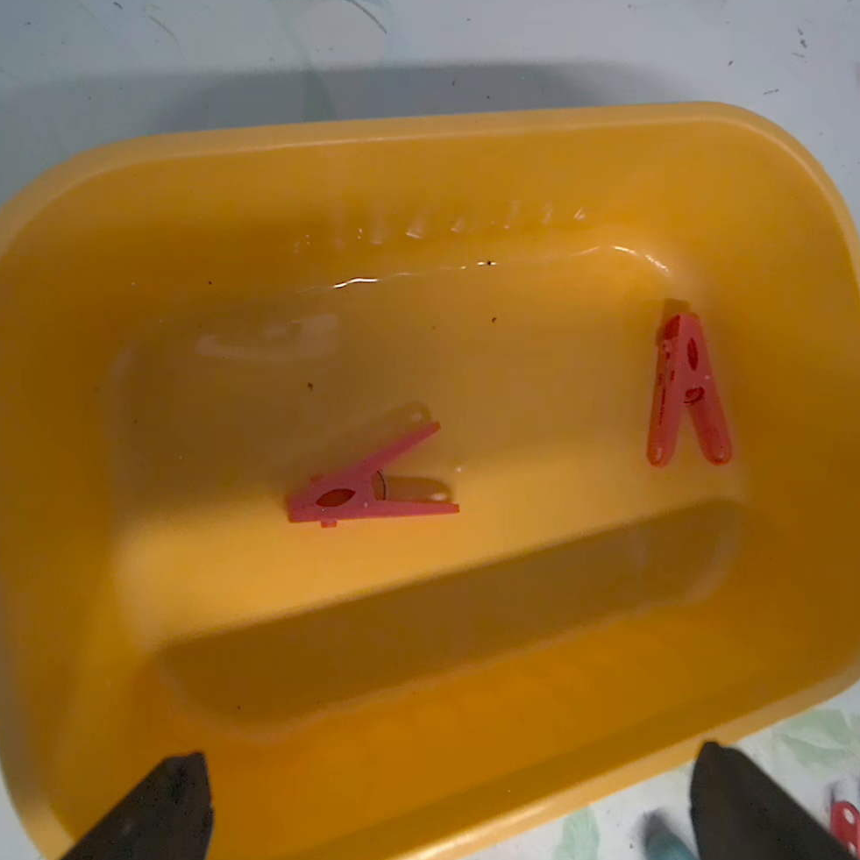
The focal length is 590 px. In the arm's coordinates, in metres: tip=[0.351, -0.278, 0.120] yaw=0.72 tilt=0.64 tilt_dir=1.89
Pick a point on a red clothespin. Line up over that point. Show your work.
Red clothespin: pixel (687, 391)
Where the gripper would land: (362, 623)
Gap right in the image: about 0.123 m
Gap up in the image: about 0.077 m
Image right, in the arm's axes = (cos(yaw), sin(yaw)) = (cos(0.72), sin(0.72)) = (0.752, 0.659)
Image up, in the arm's axes = (-sin(yaw), cos(yaw)) = (-0.659, 0.752)
Move = gap right * image right + gap up * image up = 0.123 * (0.752, 0.659) + 0.077 * (-0.659, 0.752) = (0.042, 0.139) m
New position = tip + move = (0.351, -0.278) + (0.042, 0.139) = (0.393, -0.139) m
Length of the move = sqrt(0.042^2 + 0.139^2) = 0.145 m
Lined up before moving (within 0.02 m)? 0.145 >= 0.02, so no
